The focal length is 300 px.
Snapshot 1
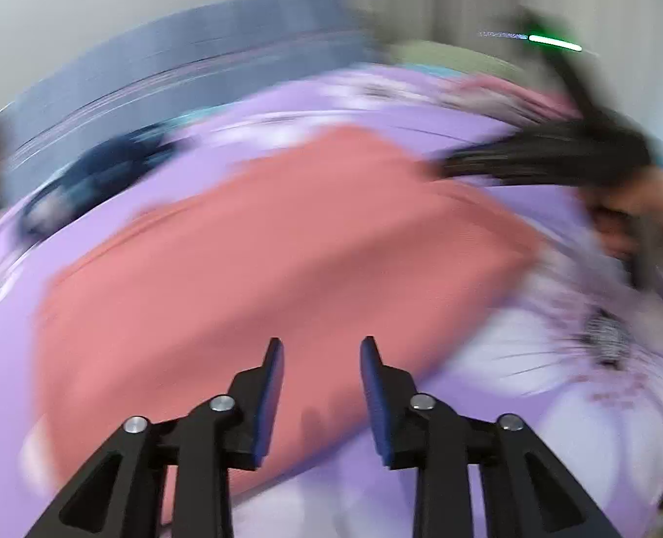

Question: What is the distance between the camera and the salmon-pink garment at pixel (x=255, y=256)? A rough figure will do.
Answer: About 9 inches

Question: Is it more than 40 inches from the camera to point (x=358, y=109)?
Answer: No

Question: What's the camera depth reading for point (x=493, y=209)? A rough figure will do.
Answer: About 8 inches

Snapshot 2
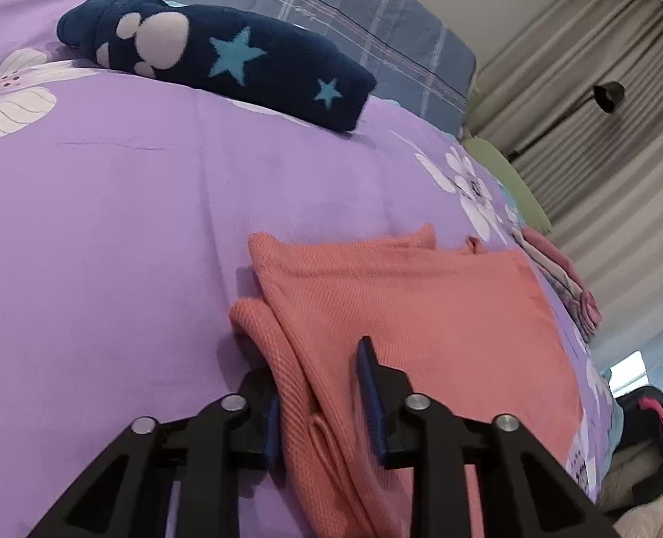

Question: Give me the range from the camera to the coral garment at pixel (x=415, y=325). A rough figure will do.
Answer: About 6 inches

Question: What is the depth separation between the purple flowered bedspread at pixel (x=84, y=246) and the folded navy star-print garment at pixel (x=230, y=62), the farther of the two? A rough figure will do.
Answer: About 5 inches

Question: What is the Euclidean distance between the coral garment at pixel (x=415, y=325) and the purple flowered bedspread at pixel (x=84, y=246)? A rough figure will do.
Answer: About 6 inches

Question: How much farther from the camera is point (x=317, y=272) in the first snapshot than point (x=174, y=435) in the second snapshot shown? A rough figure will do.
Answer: 6 inches

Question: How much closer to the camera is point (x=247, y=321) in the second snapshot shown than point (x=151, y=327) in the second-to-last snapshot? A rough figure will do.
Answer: 3 inches

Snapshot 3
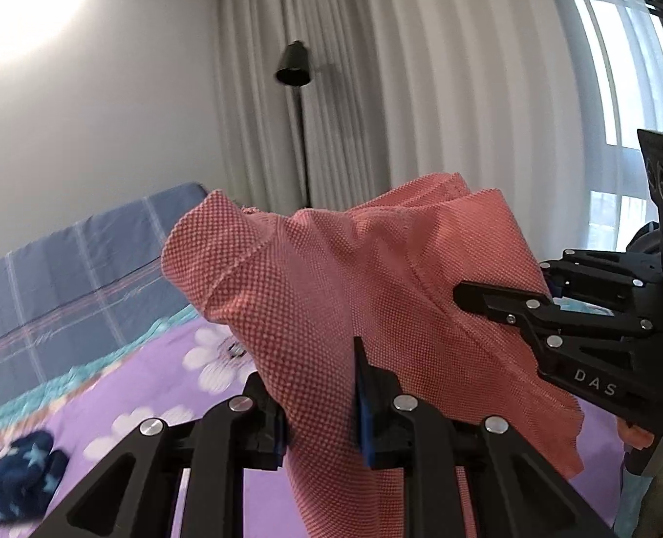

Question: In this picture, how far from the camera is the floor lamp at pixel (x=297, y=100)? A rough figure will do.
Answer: About 44 inches

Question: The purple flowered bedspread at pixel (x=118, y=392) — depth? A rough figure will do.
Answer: About 19 inches

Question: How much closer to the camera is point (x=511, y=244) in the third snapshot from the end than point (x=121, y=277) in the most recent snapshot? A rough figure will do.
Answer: 26 inches

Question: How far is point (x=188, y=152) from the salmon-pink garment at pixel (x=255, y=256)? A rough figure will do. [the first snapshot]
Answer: About 11 inches

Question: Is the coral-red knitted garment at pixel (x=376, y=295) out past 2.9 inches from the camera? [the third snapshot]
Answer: Yes

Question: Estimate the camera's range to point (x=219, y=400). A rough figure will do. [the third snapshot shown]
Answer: About 20 inches

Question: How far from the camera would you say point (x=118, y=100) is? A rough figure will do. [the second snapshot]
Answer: About 5 inches

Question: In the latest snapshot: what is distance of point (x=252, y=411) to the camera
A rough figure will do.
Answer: About 3 inches

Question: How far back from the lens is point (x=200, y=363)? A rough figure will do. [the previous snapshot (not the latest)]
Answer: About 4 inches

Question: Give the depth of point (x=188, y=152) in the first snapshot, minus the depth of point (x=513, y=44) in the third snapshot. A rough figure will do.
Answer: -9 inches

